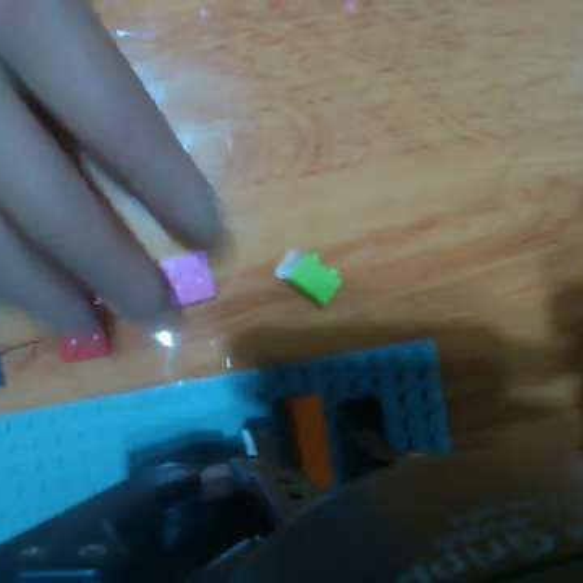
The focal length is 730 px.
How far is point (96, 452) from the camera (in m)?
0.261
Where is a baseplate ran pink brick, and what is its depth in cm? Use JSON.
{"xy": [187, 269], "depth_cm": 25.2}
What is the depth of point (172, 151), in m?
0.187
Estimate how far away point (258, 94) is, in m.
0.256
